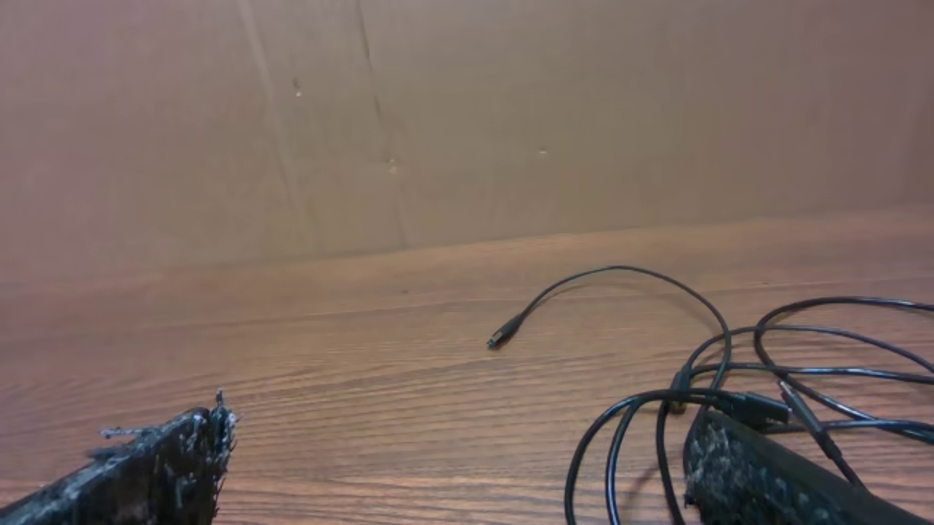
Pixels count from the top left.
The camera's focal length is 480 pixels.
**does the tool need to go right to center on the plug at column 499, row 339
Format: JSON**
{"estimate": true}

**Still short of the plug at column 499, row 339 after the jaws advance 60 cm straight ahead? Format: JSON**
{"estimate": false}

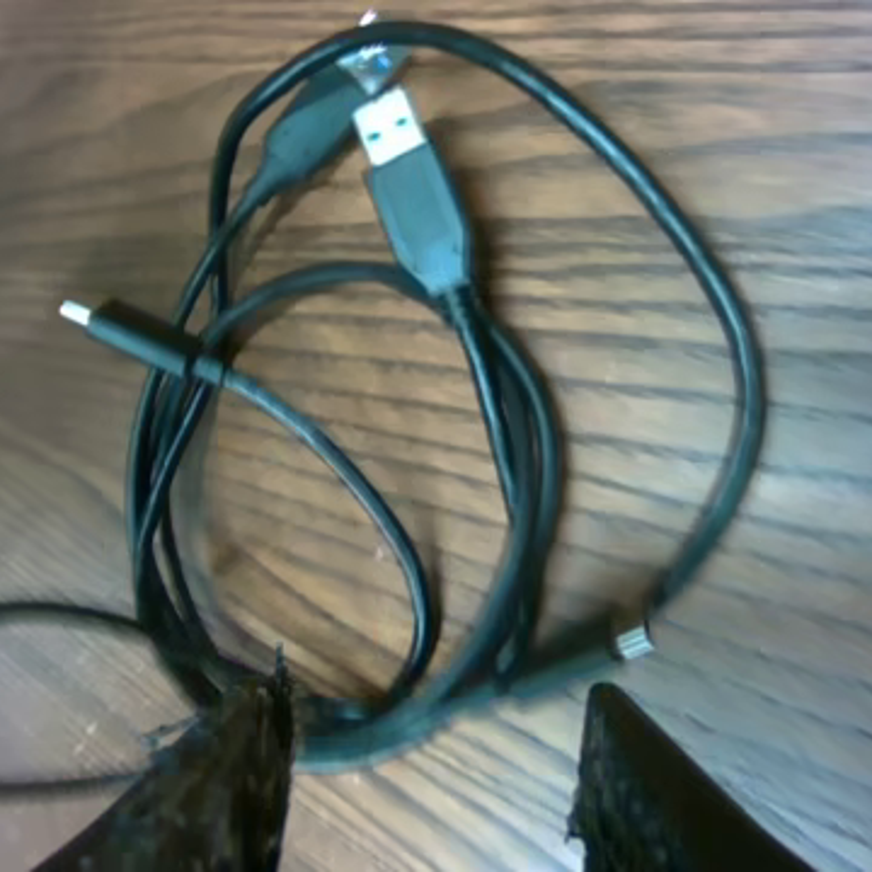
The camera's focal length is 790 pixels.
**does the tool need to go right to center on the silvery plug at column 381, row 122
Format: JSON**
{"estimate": false}

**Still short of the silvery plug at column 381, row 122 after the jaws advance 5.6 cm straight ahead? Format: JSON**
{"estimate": true}

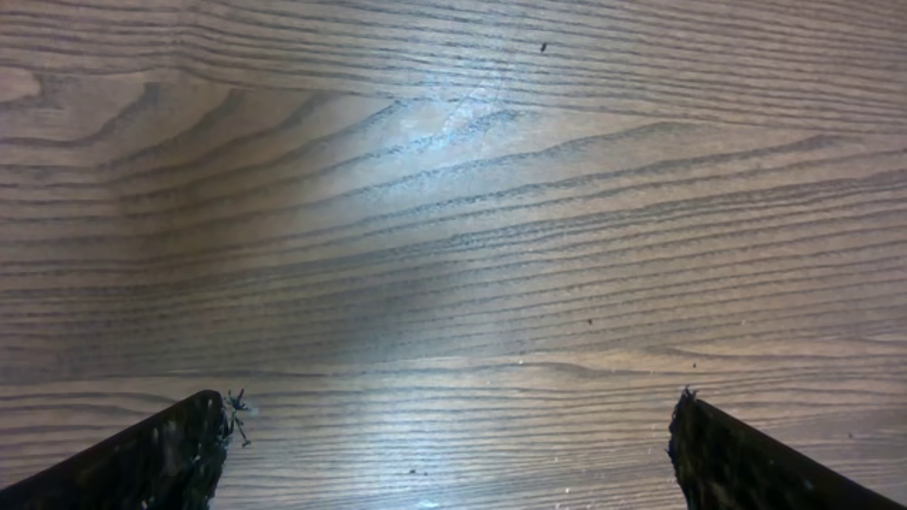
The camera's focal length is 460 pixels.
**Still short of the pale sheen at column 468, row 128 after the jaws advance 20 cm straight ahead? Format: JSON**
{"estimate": false}

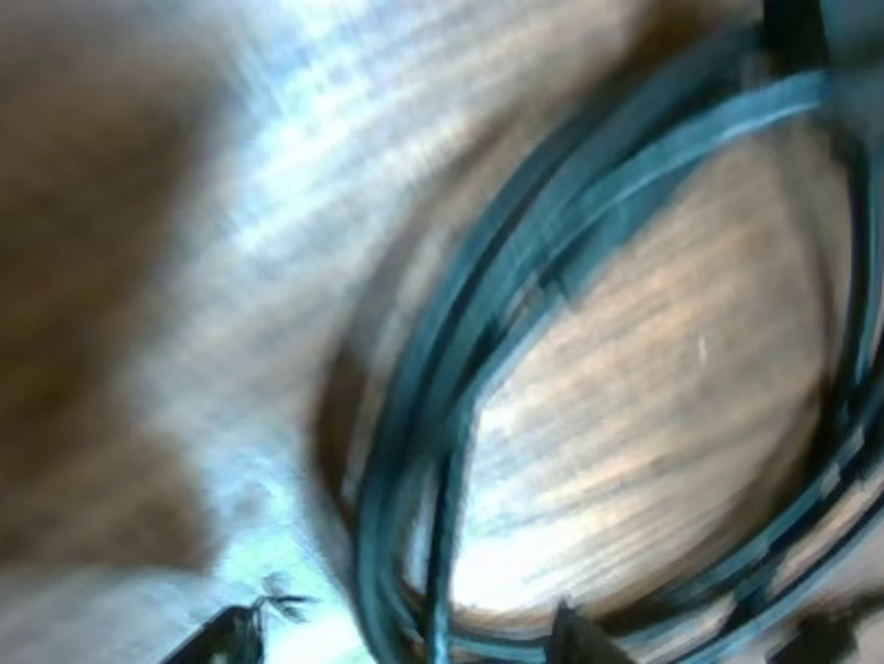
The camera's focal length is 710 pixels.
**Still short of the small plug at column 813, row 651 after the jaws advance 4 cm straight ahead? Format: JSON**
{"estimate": true}

